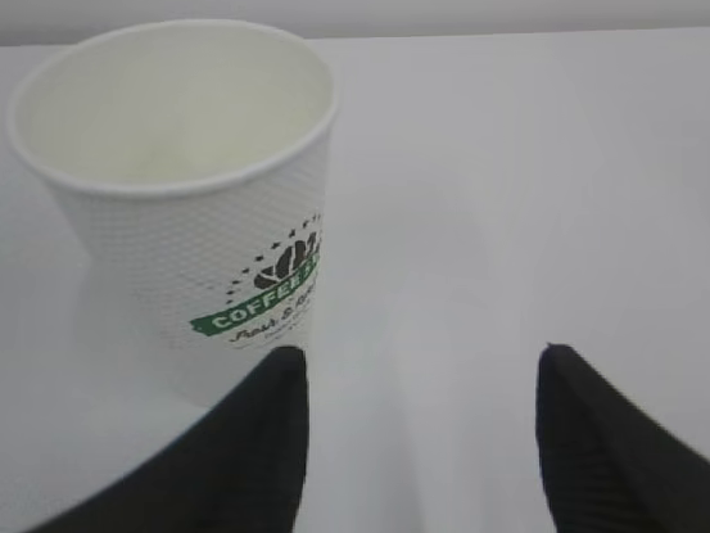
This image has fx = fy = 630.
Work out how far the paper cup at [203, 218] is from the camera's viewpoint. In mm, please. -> 154
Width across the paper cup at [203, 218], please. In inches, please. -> 3.1
